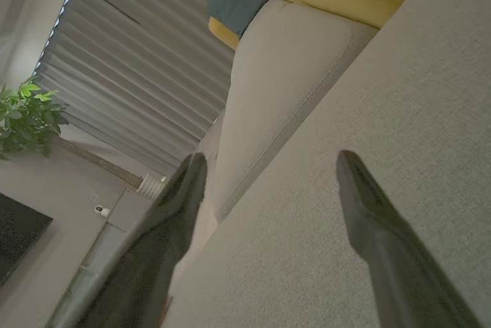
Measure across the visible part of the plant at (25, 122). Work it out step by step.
True span ≈ 67.4 cm
Endpoints: (15, 88), (35, 152)
Apparent span = √((35 − 15)² + (152 − 88)²) = 67 px
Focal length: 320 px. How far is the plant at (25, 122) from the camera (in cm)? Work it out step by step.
Depth = focal length × true span / apparent span = 320 × 67.4 / 67 = 321.9 cm
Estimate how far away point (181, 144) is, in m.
4.229
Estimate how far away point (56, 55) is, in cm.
372.9
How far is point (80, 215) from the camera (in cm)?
311.5
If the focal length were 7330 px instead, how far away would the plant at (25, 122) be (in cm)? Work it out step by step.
Depth = focal length × true span / apparent span = 7330 × 67.4 / 67 = 7373.8 cm
